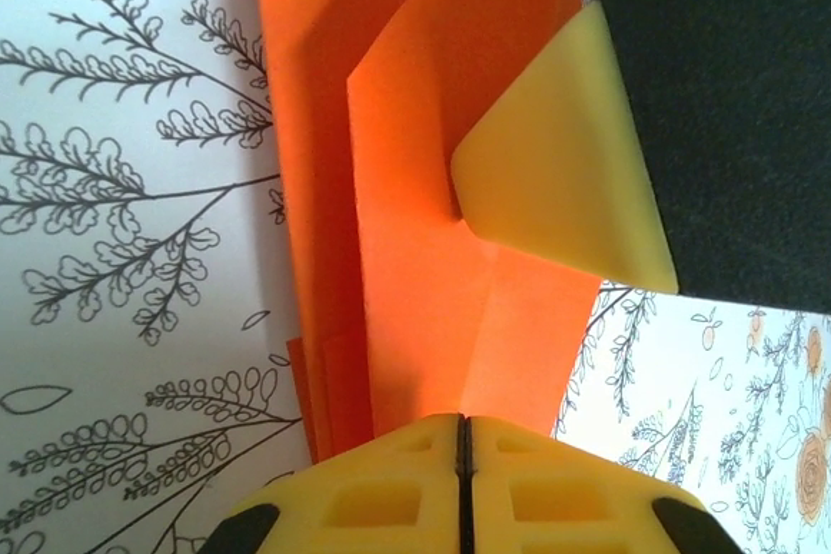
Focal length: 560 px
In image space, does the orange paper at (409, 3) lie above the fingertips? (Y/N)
Y

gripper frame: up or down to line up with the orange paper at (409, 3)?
up

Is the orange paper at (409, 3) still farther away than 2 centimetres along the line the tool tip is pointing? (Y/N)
Y

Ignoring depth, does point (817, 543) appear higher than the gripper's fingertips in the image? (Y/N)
N

